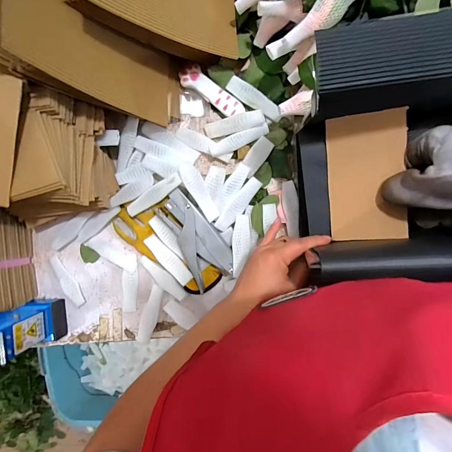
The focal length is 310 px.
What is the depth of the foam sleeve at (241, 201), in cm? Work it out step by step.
Edge pixels: (258, 180), (217, 229)
True size: about 8.9 cm
Size in pixels = sqrt((258 - 217)^2 + (229 - 180)^2) = 64 px
Distance = focal length * true size / size in pixels = 310 * 8.9 / 64 = 43.1 cm
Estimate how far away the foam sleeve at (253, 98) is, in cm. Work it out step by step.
Edge pixels: (228, 81), (281, 117)
True size: about 8.8 cm
Size in pixels = sqrt((281 - 228)^2 + (117 - 81)^2) = 64 px
Distance = focal length * true size / size in pixels = 310 * 8.8 / 64 = 42.6 cm
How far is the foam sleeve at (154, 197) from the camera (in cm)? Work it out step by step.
Edge pixels: (128, 214), (179, 174)
True size: about 8.8 cm
Size in pixels = sqrt((179 - 128)^2 + (214 - 174)^2) = 65 px
Distance = focal length * true size / size in pixels = 310 * 8.8 / 65 = 42.0 cm
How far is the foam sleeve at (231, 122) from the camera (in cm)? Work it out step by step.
Edge pixels: (205, 133), (263, 115)
True size: about 8.5 cm
Size in pixels = sqrt((263 - 205)^2 + (133 - 115)^2) = 61 px
Distance = focal length * true size / size in pixels = 310 * 8.5 / 61 = 43.2 cm
